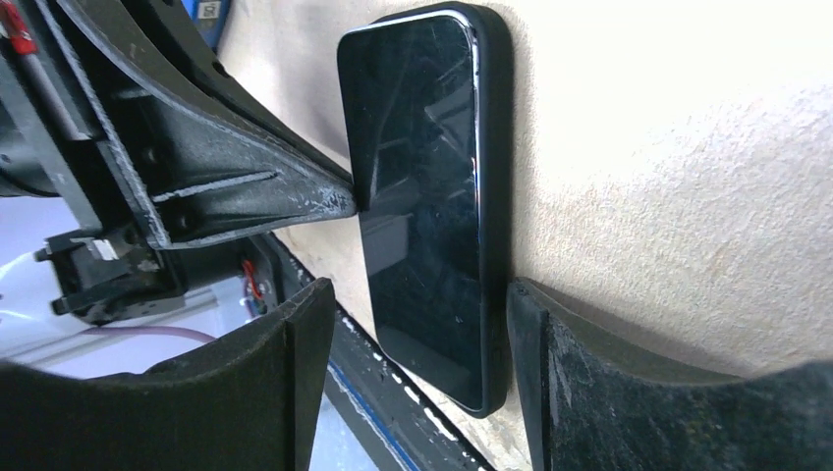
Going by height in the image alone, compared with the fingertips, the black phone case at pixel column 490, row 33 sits higher.
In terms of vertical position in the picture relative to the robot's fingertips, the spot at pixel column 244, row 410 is further down.
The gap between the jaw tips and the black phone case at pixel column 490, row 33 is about 8 centimeters.
